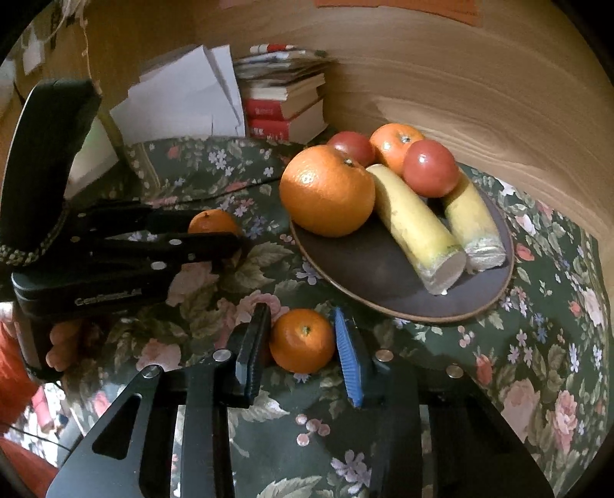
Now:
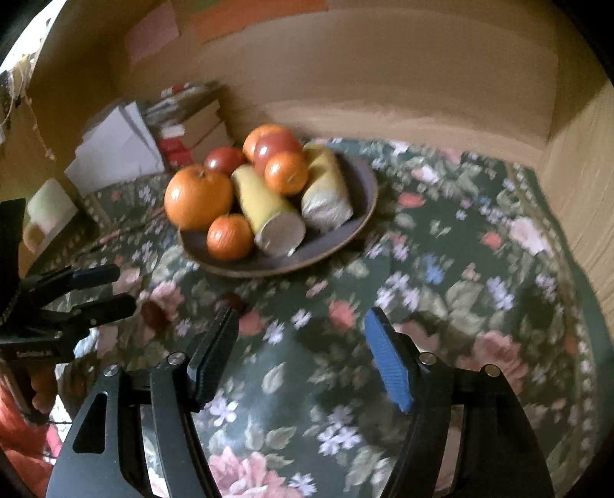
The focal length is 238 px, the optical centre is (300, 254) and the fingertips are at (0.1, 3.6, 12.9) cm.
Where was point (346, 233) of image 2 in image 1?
[497, 283]
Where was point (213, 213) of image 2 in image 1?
[358, 218]
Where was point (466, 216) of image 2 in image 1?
[560, 280]
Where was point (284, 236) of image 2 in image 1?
[447, 275]
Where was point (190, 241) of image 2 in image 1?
[309, 245]
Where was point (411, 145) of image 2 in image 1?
[516, 190]
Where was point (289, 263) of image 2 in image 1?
[448, 308]
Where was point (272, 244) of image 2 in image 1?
[436, 282]
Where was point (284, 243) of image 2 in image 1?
[443, 282]
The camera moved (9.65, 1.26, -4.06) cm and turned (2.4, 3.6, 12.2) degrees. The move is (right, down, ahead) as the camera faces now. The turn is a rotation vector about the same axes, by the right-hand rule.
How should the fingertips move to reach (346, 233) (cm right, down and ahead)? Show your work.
Same point in image 1: (497, 283)
Lens distortion: too large to triangulate
Depth by eye ≈ 17.1 cm
Right of the camera = (x - centre x) × depth / focal length = (346 - 300) × 17.1 / 238 = 3.3 cm
Down from the camera = (y - centre y) × depth / focal length = (233 - 254) × 17.1 / 238 = -1.5 cm
Offset = (right, down, depth) - fingertips = (3.3, -1.5, 17.1) - (0.1, 3.6, 12.9) = (3.2, -5.1, 4.2) cm
Would the fingertips close on that exact spot? no
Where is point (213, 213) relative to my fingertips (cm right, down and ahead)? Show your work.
Same point in image 1: (358, 218)
Lens distortion: small
Without the rotation = (358, 218) rotated by (-2.4, -3.6, -12.2) degrees = (335, 219)
Shift in x = 335 - 213 = 122 px
Pixels from centre = 335 - 300 = 35 px
Depth = (focal length × move right - pixels from centre × move ahead) / shift = (238 × 9.65 - 35 × (-4.06)) / 122 = (2296.7 - (-142.1)) / 122 = 2438.8 / 122 = 20.0 cm
Right of the camera ≈ -7.7 cm
Down from the camera ≈ -3.6 cm
Offset = (right, down, depth) - fingertips = (-7.7, -3.6, 20.0) - (0.1, 3.6, 12.9) = (-7.8, -7.2, 7.1) cm
Would the fingertips close on that exact spot? no
